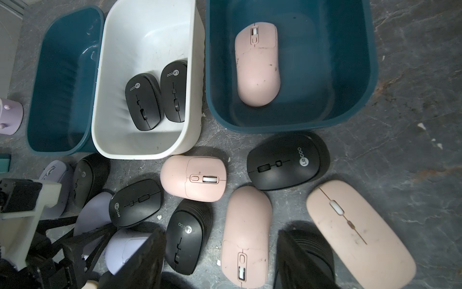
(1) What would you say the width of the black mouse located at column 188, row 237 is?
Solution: 2.3 inches.
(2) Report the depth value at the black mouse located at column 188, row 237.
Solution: 8.4 inches.
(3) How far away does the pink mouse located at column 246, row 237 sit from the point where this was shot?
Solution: 7.3 inches.
